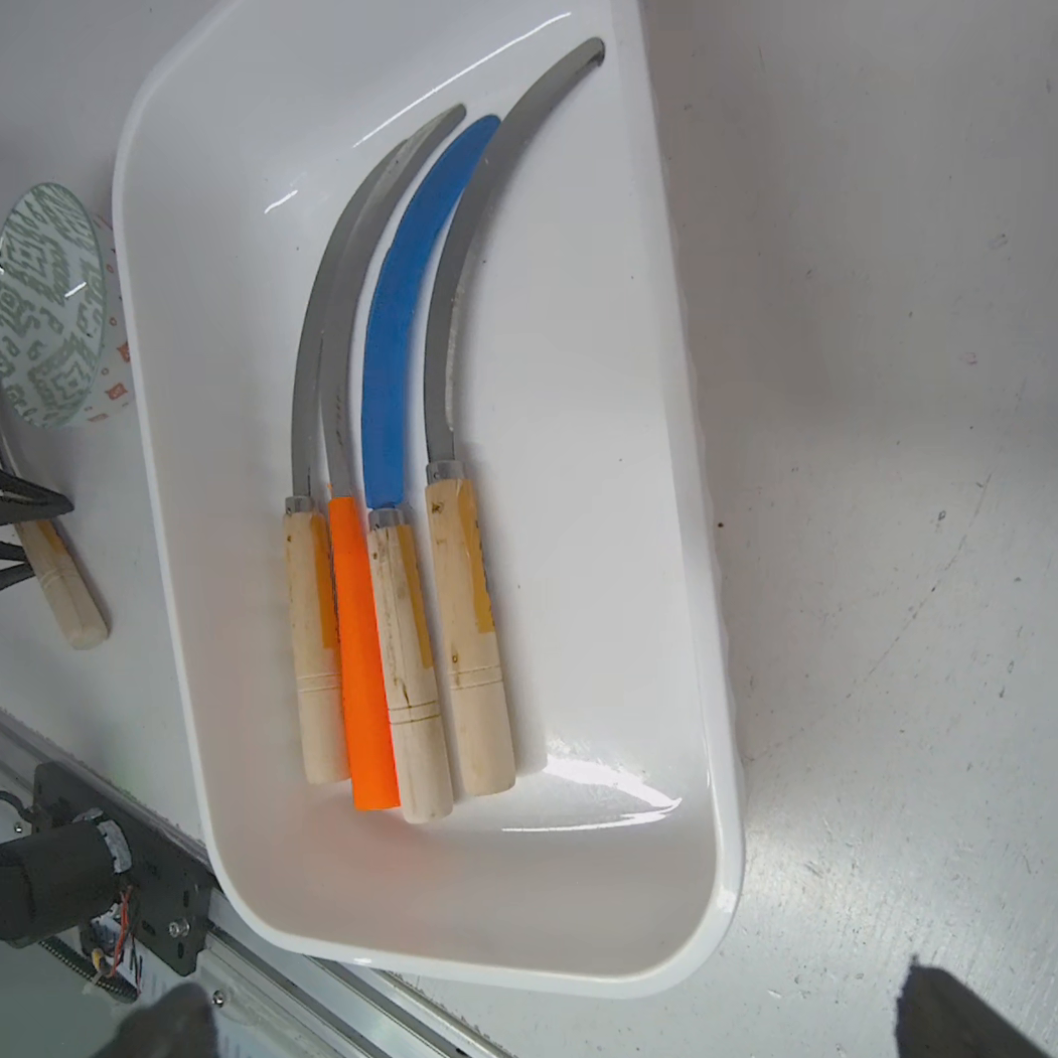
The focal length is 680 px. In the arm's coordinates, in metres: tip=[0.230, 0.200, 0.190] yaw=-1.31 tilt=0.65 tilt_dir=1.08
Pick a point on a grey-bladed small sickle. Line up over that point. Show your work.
Grey-bladed small sickle: pixel (547, 92)
Spot straight below the gripper: (741, 756)
Offset right in the picture ≈ -0.071 m
Offset up in the picture ≈ 0.235 m
Picture right, in the arm's axes = (cos(yaw), sin(yaw)) = (cos(-1.31), sin(-1.31)) = (0.258, -0.966)
Picture up, in the arm's axes = (-sin(yaw), cos(yaw)) = (0.966, 0.258)
Move = offset right × picture right + offset up × picture up = -0.071 × (0.258, -0.966) + 0.235 × (0.966, 0.258) = (0.209, 0.129) m
Target = tip + move = (0.230, 0.200) + (0.209, 0.129) = (0.439, 0.329) m
Distance to move = √(0.209² + 0.129²) = 0.246 m
Lined up before moving (within 0.02 m)? 0.246 ≥ 0.02, so no
